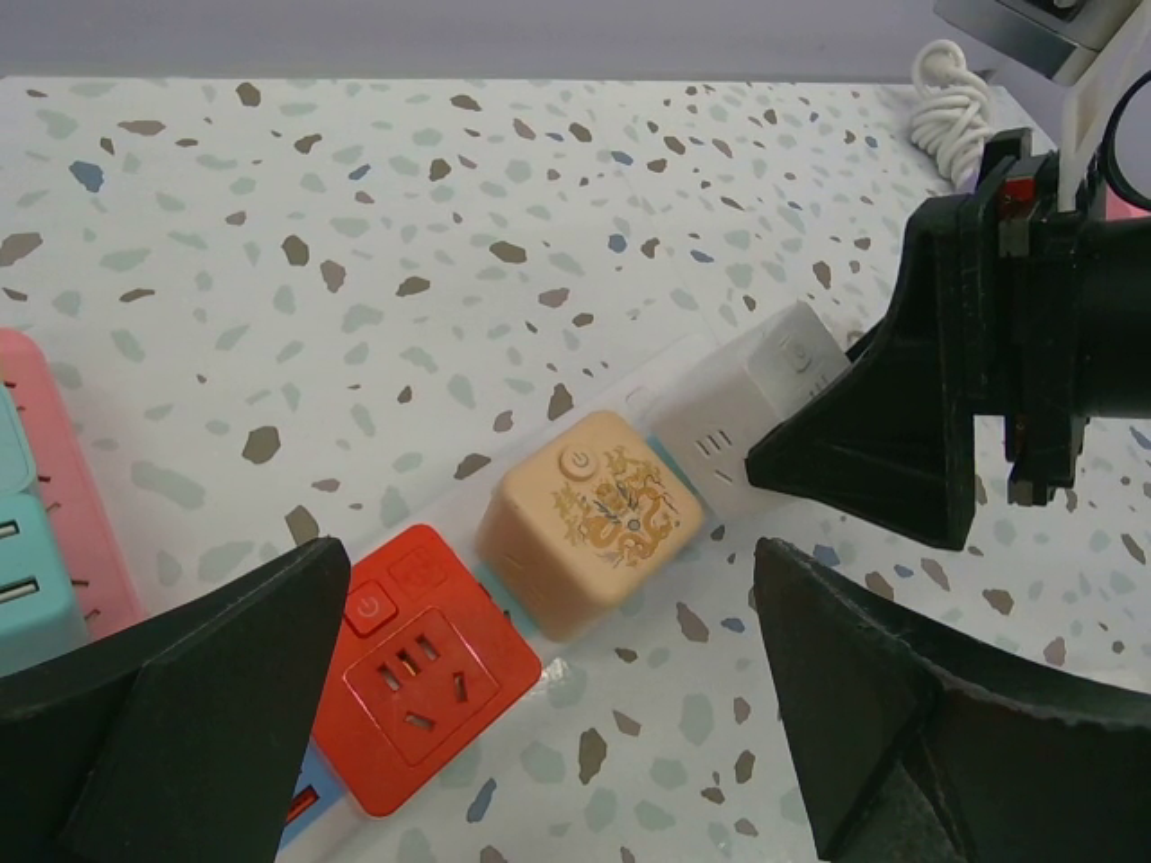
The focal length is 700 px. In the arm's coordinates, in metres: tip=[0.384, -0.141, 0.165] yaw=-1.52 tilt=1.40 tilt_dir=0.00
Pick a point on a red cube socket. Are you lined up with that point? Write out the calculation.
Red cube socket: pixel (428, 660)
Going straight down, the gripper lands at: (497, 636)
Error right in the image ≈ -0.018 m
Error up in the image ≈ -0.008 m
Image right, in the arm's axes = (cos(yaw), sin(yaw)) = (cos(-1.52), sin(-1.52)) = (0.051, -0.999)
Image up, in the arm's axes = (-sin(yaw), cos(yaw)) = (0.999, 0.051)
Move = error right · image right + error up · image up = -0.018 · (0.051, -0.999) + (-0.008) · (0.999, 0.051) = (-0.009, 0.018) m
Target = tip + move = (0.384, -0.141) + (-0.009, 0.018) = (0.375, -0.123) m
Distance to move = √((-0.009)² + 0.018²) = 0.02012 m
Lined up (within 0.02 m)? 0.02012 ≥ 0.02, so no
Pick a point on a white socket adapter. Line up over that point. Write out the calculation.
White socket adapter: pixel (752, 385)
Going straight down, the gripper lands at: (497, 636)
Error right in the image ≈ 0.084 m
Error up in the image ≈ 0.091 m
Image right, in the arm's axes = (cos(yaw), sin(yaw)) = (cos(-1.52), sin(-1.52)) = (0.051, -0.999)
Image up, in the arm's axes = (-sin(yaw), cos(yaw)) = (0.999, 0.051)
Move = error right · image right + error up · image up = 0.084 · (0.051, -0.999) + 0.091 · (0.999, 0.051) = (0.095, -0.079) m
Target = tip + move = (0.384, -0.141) + (0.095, -0.079) = (0.479, -0.220) m
Distance to move = √(0.095² + (-0.079)²) = 0.124 m
Lined up before the move (within 0.02 m)? 0.124 ≥ 0.02, so no
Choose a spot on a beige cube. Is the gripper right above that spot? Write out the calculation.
Beige cube: pixel (588, 513)
Going straight down, the gripper lands at: (497, 636)
Error right in the image ≈ 0.028 m
Error up in the image ≈ 0.044 m
Image right, in the arm's axes = (cos(yaw), sin(yaw)) = (cos(-1.52), sin(-1.52)) = (0.051, -0.999)
Image up, in the arm's axes = (-sin(yaw), cos(yaw)) = (0.999, 0.051)
Move = error right · image right + error up · image up = 0.028 · (0.051, -0.999) + 0.044 · (0.999, 0.051) = (0.045, -0.026) m
Target = tip + move = (0.384, -0.141) + (0.045, -0.026) = (0.429, -0.167) m
Distance to move = √(0.045² + (-0.026)²) = 0.052 m
Lined up (within 0.02 m)? 0.052 ≥ 0.02, so no
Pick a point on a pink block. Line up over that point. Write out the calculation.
Pink block: pixel (69, 495)
Going straight down, the gripper lands at: (497, 636)
Error right in the image ≈ -0.144 m
Error up in the image ≈ 0.054 m
Image right, in the arm's axes = (cos(yaw), sin(yaw)) = (cos(-1.52), sin(-1.52)) = (0.051, -0.999)
Image up, in the arm's axes = (-sin(yaw), cos(yaw)) = (0.999, 0.051)
Move = error right · image right + error up · image up = -0.144 · (0.051, -0.999) + 0.054 · (0.999, 0.051) = (0.047, 0.147) m
Target = tip + move = (0.384, -0.141) + (0.047, 0.147) = (0.431, 0.006) m
Distance to move = √(0.047² + 0.147²) = 0.154 m
Lined up before the move (within 0.02 m)? 0.154 ≥ 0.02, so no
